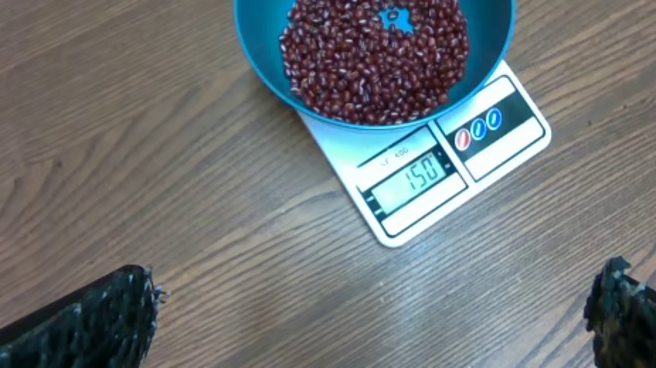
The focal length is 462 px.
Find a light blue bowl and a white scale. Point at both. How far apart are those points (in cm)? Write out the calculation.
Light blue bowl: at (375, 3), depth ≈ 33.7 cm
White scale: at (422, 175), depth ≈ 33.1 cm
Offset in the image plane ≈ 12.9 cm
Depth offset = 33.7 - 33.1 = 0.6 cm
Straight-line distance = √(offset in the image plane² + depth offset²) = √(12.9² + 0.6²) = 12.9 cm
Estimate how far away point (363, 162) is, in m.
0.331
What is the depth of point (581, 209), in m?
0.343
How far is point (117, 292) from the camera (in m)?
0.083
